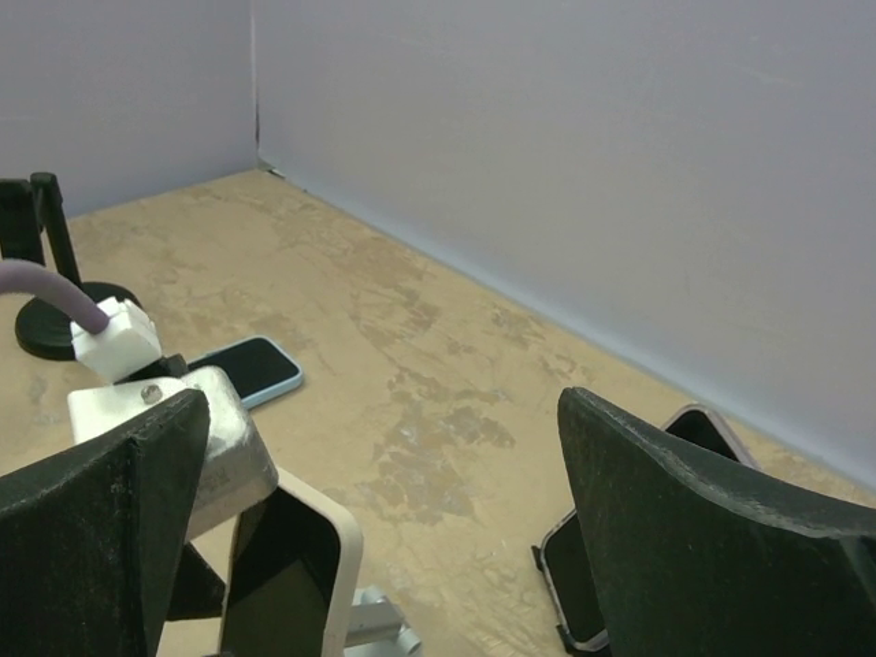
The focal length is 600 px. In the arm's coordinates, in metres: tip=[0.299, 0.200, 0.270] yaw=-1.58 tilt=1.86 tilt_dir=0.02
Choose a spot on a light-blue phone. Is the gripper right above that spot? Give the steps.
Light-blue phone: at (263, 370)
Spot straight below the gripper: below the image
Gap right in the image ≈ -0.092 m
Gap up in the image ≈ 0.304 m
Image right, in the arm's axes = (cos(yaw), sin(yaw)) = (cos(-1.58), sin(-1.58)) = (-0.009, -1.000)
Image up, in the arm's axes = (-sin(yaw), cos(yaw)) = (1.000, -0.009)
Move = gap right × image right + gap up × image up = -0.092 × (-0.009, -1.000) + 0.304 × (1.000, -0.009) = (0.305, 0.089) m
New position = tip + move = (0.299, 0.200) + (0.305, 0.089) = (0.604, 0.289) m
Distance to move = √(0.305² + 0.089²) = 0.318 m
Lined up (within 0.02 m)? 0.318 ≥ 0.02, so no
